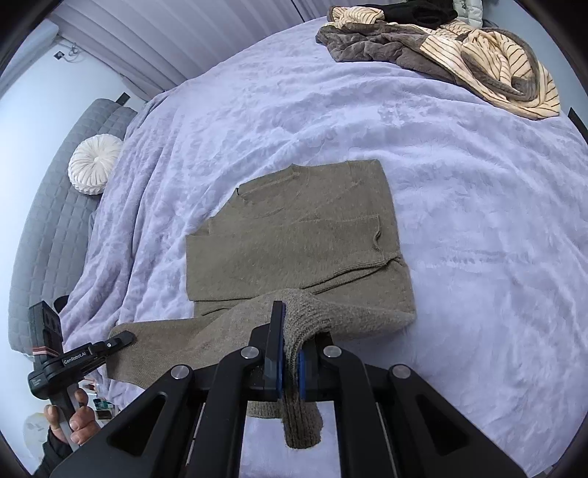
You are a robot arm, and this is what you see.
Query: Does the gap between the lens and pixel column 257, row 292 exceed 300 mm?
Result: Yes
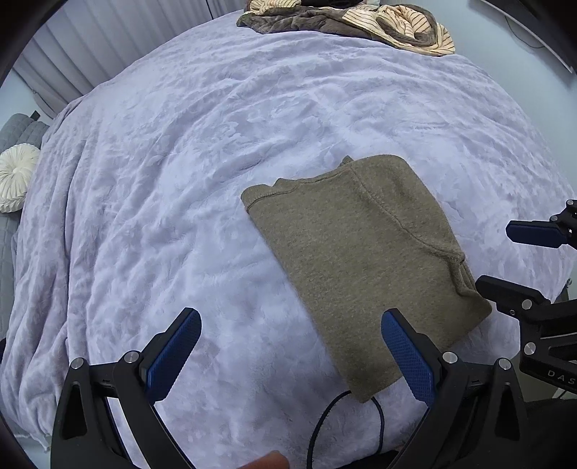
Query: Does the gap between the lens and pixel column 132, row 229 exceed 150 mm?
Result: Yes
